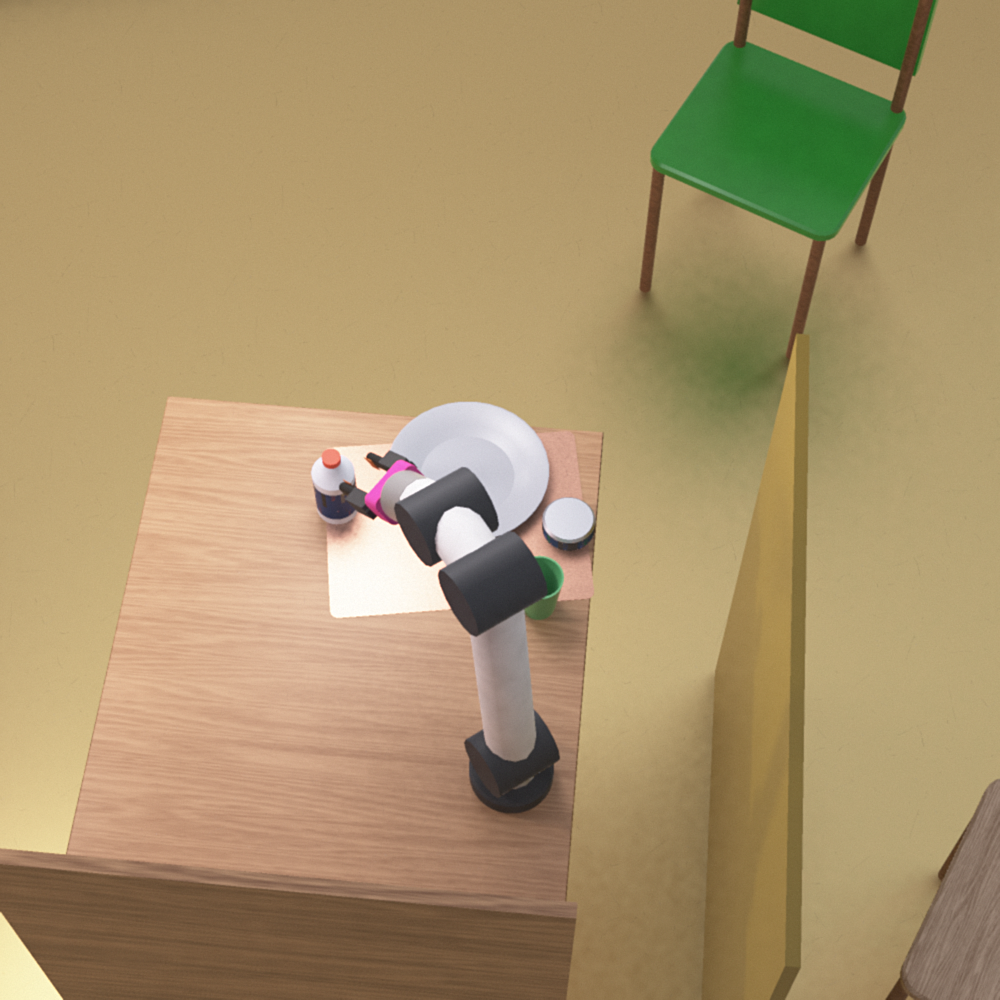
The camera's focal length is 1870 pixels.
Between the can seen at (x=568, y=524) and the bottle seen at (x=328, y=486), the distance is 1.3 feet.
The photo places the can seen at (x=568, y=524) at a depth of 9.8 feet.
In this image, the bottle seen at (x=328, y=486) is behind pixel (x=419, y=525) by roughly 1.6 feet.
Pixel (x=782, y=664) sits 8.7 feet from the camera.
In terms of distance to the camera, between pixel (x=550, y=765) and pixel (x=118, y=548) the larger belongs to pixel (x=118, y=548).
